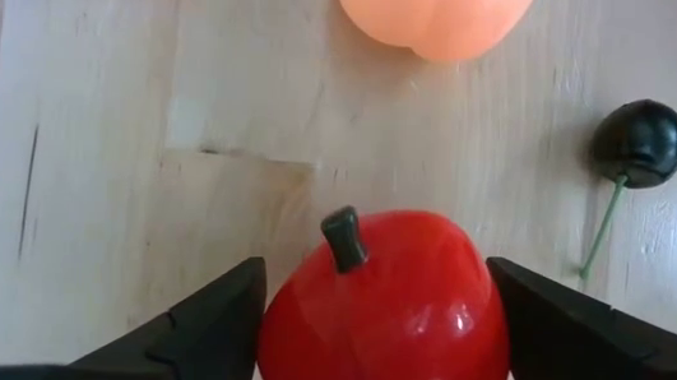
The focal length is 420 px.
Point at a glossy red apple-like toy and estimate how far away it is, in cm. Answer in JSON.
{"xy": [384, 336], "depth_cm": 8.0}
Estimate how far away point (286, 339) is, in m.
0.087
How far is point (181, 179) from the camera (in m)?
0.118
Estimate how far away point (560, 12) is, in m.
0.132
